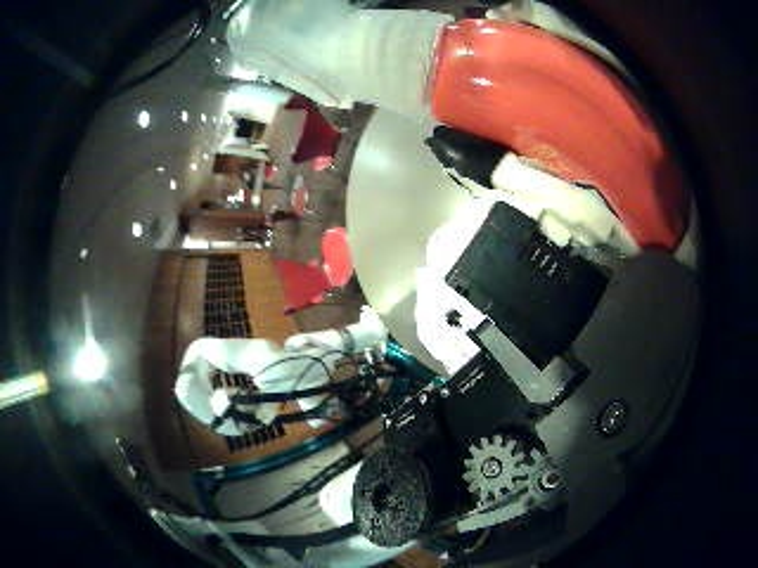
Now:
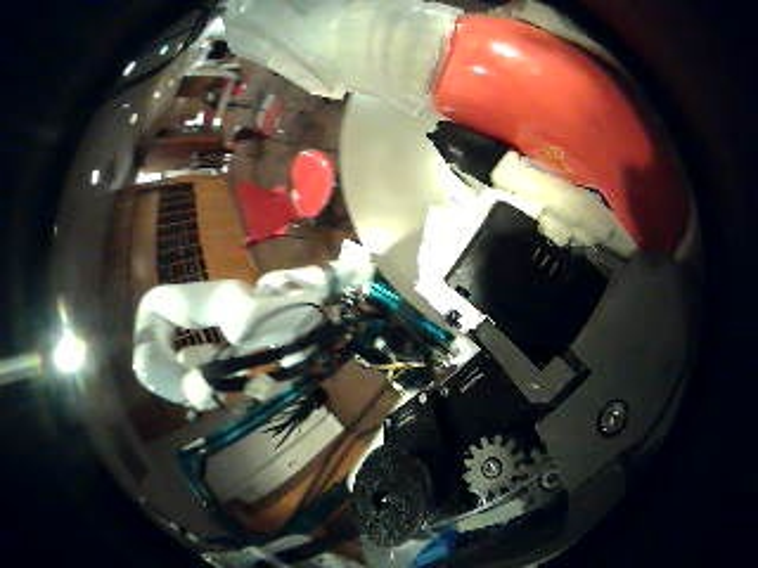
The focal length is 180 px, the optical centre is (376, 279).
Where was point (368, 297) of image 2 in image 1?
[386, 355]
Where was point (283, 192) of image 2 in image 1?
[316, 265]
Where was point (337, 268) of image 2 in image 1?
[354, 331]
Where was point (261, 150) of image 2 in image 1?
[297, 229]
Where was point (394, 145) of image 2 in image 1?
[384, 222]
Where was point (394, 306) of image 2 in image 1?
[409, 362]
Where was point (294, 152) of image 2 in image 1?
[323, 229]
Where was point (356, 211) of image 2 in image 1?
[364, 281]
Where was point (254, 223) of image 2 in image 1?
[293, 292]
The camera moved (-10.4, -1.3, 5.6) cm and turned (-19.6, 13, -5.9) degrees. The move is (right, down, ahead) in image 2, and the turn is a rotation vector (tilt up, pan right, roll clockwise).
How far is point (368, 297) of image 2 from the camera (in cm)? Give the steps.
Match in image 1: (386, 355)
Lens distortion: small
Corrected for the turn = (386, 355) rotated by (19.6, -13, 5.9) degrees = (341, 288)
Parallax in x = 341 − 368 = -27 px
Pixels from centre = 341 − 376 = -35 px
Depth = (focal length × move right − pixels from centre × move ahead) ÷ parallax = (180 × (-10.4) − (-35) × 5.6) ÷ (-27) = (-1872 − (-196)) ÷ (-27) = -1676 ÷ (-27) = 62.1 cm
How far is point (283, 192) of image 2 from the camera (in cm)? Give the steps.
Match in image 1: (316, 265)
Lens distortion: too large to triangulate
Estimated depth ≈ 116.5 cm
